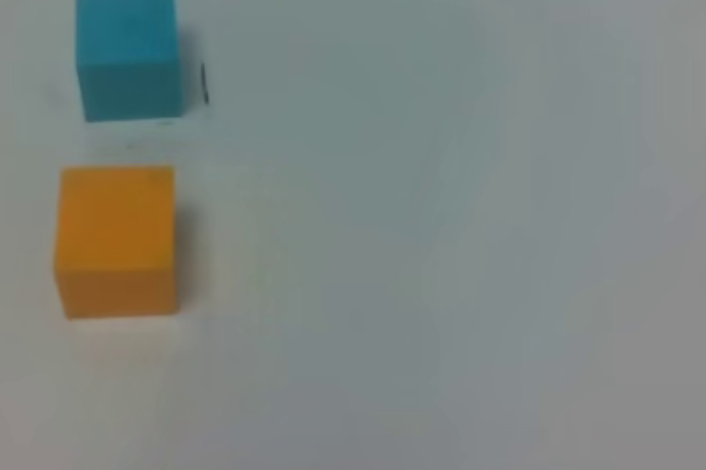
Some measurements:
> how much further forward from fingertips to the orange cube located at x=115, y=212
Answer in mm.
223 millimetres
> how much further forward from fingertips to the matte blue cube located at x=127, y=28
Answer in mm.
292 millimetres
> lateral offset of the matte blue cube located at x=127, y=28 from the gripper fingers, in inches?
Left 2.3 inches
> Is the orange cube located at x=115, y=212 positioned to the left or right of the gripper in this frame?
Left
